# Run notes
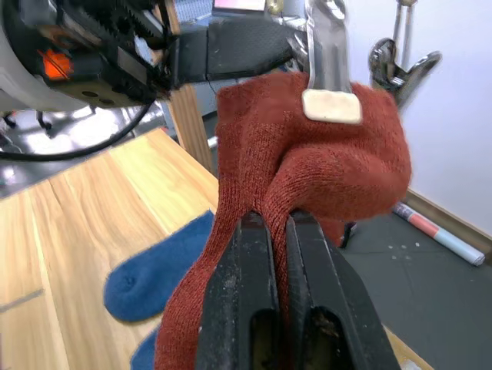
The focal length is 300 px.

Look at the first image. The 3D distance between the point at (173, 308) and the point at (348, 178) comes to 7 cm.
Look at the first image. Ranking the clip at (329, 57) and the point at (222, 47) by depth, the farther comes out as the point at (222, 47).
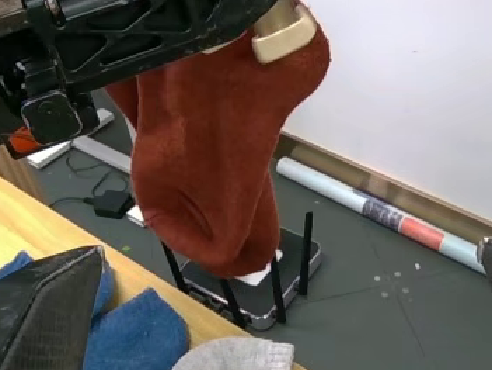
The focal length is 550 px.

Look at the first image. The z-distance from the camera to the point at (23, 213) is 44 cm.
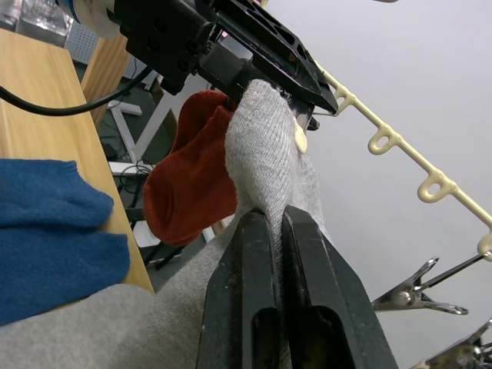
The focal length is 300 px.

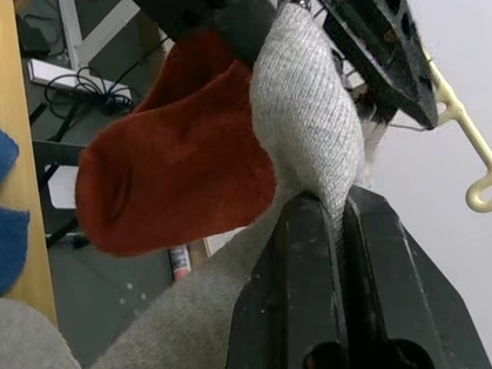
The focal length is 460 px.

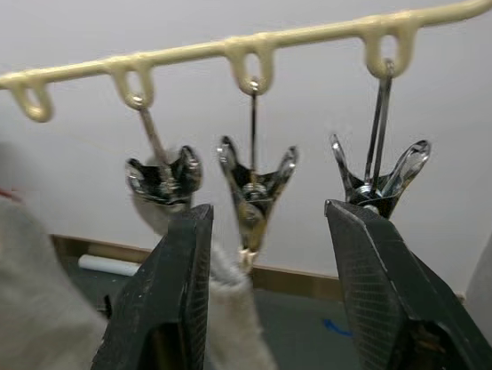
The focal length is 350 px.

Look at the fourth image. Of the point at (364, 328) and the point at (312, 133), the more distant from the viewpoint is the point at (312, 133).
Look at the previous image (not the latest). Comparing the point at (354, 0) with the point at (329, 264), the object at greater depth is the point at (354, 0).
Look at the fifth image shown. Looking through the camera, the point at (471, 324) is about 6 cm away.
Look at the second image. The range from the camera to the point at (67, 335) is 8 cm.
